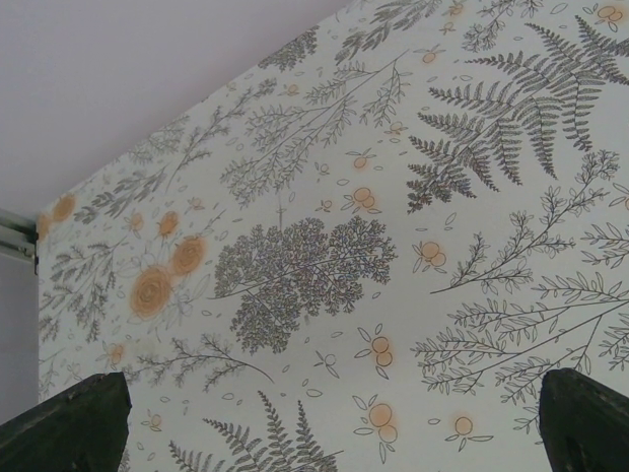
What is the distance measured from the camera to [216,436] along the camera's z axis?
0.885ft

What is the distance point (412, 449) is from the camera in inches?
8.68

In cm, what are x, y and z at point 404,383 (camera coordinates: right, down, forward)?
(4.8, 7.9, 23.3)

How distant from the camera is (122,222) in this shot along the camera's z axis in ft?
1.24

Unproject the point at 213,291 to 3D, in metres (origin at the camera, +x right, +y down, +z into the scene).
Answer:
(-0.071, 0.039, 0.310)

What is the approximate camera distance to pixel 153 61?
36.2 centimetres

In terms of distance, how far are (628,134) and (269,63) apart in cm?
26.5

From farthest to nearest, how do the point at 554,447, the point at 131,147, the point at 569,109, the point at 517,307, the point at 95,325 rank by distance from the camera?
the point at 131,147 > the point at 95,325 > the point at 569,109 > the point at 517,307 > the point at 554,447

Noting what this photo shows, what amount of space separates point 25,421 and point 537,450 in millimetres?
208

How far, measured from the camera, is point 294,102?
13.41 inches

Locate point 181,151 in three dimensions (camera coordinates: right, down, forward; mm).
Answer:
(-114, -72, 377)

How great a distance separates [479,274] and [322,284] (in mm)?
94

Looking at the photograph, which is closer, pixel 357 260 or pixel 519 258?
pixel 519 258

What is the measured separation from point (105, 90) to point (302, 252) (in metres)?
0.23

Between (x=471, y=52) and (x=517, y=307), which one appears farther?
(x=471, y=52)

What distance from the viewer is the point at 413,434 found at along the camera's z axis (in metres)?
0.22

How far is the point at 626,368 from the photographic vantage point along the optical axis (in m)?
0.19

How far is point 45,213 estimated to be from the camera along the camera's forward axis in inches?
17.03

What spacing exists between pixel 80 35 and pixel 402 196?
10.44 inches

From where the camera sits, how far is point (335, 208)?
290 millimetres

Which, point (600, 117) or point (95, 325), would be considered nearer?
point (600, 117)

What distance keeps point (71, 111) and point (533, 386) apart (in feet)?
1.30

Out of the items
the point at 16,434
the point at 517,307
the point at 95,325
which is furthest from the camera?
the point at 95,325
